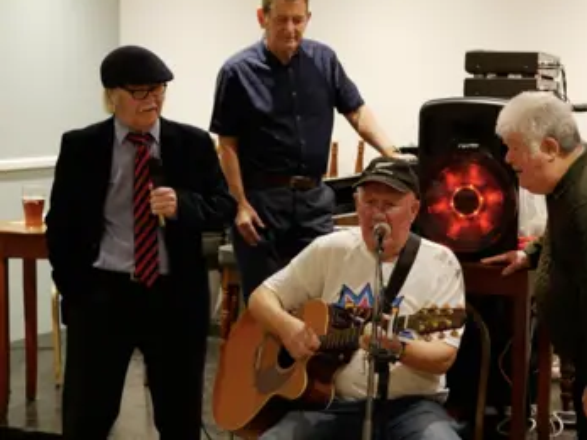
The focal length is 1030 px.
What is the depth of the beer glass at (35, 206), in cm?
387.5
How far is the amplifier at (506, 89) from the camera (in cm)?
336.9
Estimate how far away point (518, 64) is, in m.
3.43
